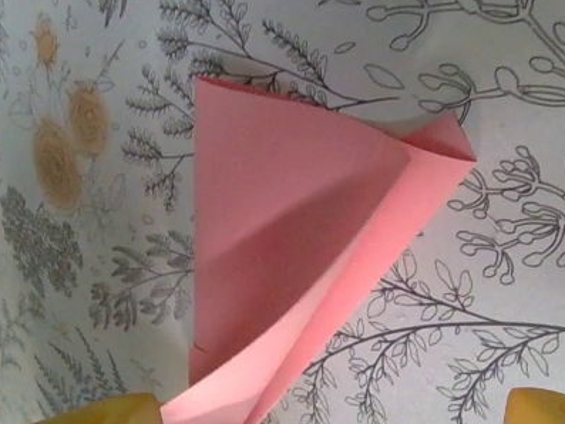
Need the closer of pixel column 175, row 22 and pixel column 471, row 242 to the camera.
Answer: Pixel column 471, row 242.
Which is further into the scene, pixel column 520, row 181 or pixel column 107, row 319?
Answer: Pixel column 107, row 319.
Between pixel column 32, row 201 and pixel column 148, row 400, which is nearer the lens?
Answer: Pixel column 148, row 400.
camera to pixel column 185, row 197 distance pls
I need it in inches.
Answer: Around 7.7 inches.
